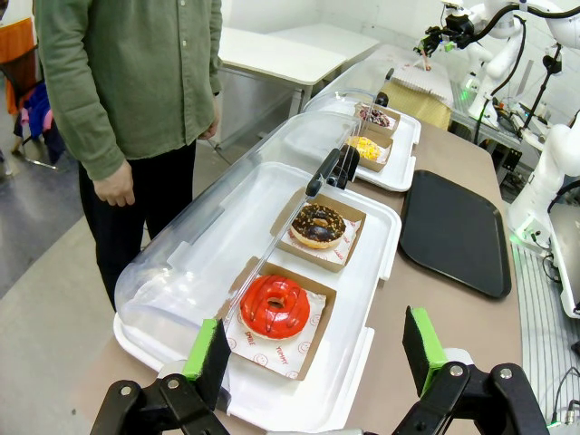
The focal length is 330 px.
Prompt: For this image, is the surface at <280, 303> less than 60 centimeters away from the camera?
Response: Yes.

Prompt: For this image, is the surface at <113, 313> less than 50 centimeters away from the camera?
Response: No.

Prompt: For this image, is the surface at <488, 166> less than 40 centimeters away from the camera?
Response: No.

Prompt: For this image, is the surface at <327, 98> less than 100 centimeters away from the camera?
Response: Yes.

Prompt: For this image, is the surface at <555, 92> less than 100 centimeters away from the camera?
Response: No.

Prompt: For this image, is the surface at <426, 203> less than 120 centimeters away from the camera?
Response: Yes.

